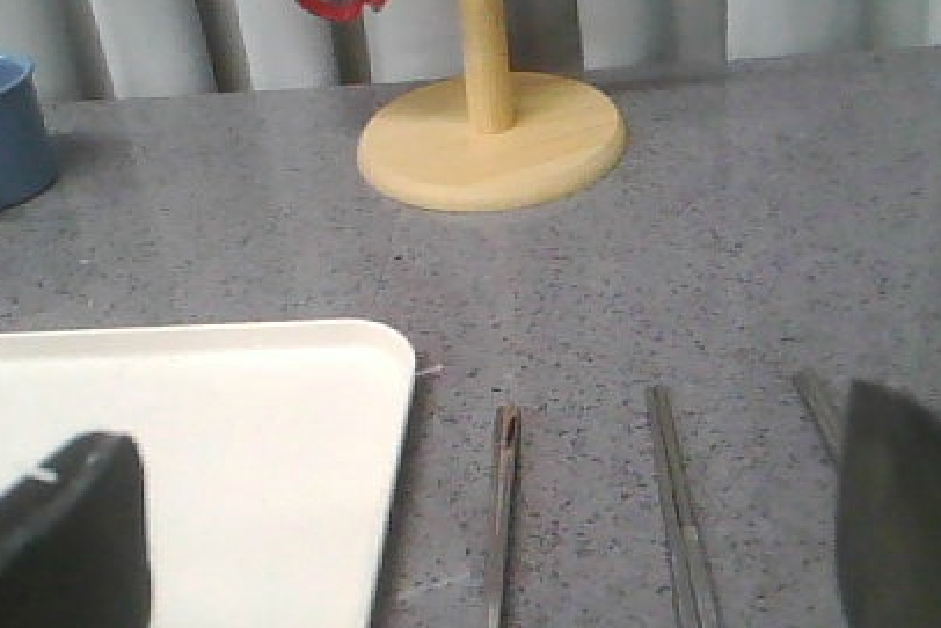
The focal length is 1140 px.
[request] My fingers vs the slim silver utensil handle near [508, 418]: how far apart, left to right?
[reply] To line the gripper up with the slim silver utensil handle near [508, 418], it needs to move 0.7cm right.
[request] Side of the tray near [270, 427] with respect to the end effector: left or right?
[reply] Relative to the end effector, the tray near [270, 427] falls on the left.
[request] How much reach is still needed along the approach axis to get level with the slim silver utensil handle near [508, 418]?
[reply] The approach-axis offset between the TCP and the slim silver utensil handle near [508, 418] is 27.4cm.
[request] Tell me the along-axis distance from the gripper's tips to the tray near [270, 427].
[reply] Counting only the direction the gripper points, the tray near [270, 427] is ahead of the jaw tips by 28.2cm.
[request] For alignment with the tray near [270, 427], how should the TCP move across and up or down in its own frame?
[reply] To line the gripper up with the tray near [270, 427] in its own frame, it should move 8.5cm left and 16.8cm down.
